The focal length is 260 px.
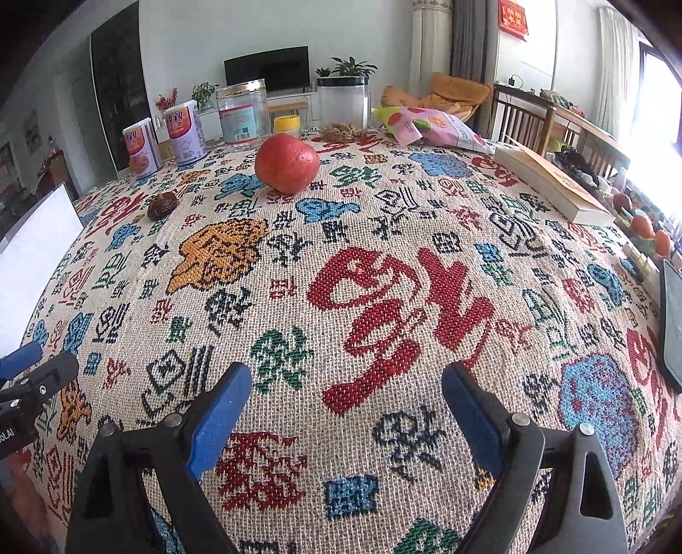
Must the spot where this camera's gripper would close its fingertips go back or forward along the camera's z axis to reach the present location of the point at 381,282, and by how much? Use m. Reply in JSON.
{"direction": "forward", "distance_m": 0.044}

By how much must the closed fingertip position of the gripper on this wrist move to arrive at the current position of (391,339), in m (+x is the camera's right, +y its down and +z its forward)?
(0.025, -0.011, 0.015)

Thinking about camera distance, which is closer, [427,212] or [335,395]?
[335,395]

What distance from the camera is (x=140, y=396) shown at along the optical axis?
0.375 ft

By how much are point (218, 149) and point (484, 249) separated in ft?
1.61

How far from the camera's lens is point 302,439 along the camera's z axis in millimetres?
109

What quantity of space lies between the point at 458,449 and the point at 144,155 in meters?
0.61

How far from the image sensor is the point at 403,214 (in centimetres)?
22.0

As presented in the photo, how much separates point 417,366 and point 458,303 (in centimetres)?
5.5

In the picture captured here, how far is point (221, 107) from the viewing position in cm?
32.8

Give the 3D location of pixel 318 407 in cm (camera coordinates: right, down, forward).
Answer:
(-1.3, 5.6, 11.9)

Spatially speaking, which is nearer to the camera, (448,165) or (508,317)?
(508,317)

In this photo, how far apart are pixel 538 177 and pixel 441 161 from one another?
0.510ft

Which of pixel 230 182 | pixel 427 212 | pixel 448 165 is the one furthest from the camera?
pixel 448 165

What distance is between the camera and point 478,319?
151 millimetres

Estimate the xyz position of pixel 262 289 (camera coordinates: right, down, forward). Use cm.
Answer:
(-5.6, -0.2, 17.1)

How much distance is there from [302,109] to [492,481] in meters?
2.80

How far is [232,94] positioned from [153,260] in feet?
1.04

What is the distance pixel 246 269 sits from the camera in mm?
185

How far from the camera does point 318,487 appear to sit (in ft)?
0.30

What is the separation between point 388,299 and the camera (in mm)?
163

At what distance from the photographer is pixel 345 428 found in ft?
0.37

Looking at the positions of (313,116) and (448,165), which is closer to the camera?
(448,165)

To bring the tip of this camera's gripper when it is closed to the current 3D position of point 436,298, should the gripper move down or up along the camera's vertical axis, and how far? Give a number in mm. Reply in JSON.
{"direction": "up", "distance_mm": 33}

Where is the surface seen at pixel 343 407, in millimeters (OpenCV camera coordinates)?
(0, 56, 119)

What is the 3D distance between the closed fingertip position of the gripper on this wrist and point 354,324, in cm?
2.8

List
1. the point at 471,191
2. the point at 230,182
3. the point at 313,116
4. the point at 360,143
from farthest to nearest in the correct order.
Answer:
1. the point at 313,116
2. the point at 360,143
3. the point at 230,182
4. the point at 471,191
